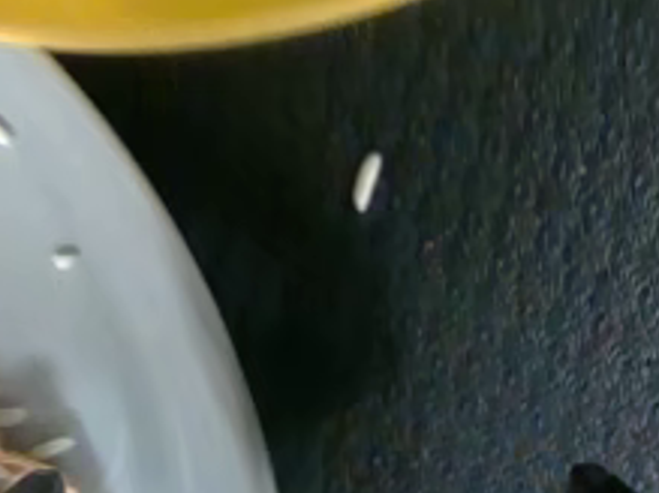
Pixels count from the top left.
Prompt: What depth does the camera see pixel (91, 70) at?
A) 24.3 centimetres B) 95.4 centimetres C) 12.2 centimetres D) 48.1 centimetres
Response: C)

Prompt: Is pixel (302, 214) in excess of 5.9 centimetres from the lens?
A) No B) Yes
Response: B)

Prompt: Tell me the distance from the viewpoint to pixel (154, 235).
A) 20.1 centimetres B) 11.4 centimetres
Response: B)

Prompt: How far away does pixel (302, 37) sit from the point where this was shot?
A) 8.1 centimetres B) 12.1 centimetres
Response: B)

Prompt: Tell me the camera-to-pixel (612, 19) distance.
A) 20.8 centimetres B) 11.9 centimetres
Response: B)

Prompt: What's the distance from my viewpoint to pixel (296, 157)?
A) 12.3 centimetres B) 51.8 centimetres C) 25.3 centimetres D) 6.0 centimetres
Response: A)

